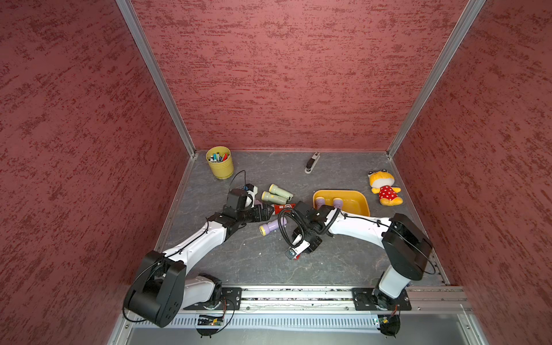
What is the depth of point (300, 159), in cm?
120.4
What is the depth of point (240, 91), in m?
0.969
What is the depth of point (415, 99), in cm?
100.4
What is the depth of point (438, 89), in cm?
90.5
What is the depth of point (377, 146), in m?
1.247
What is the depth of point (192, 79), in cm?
93.2
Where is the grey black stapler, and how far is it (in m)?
(310, 164), 1.119 m
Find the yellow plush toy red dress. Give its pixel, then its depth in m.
(381, 181), 1.019 m
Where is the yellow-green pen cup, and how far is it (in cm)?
(219, 157), 106.4 cm
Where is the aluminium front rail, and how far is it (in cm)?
(202, 300), 61.8 cm
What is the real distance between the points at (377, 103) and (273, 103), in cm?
50.9
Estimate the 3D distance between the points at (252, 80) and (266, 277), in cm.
82.5
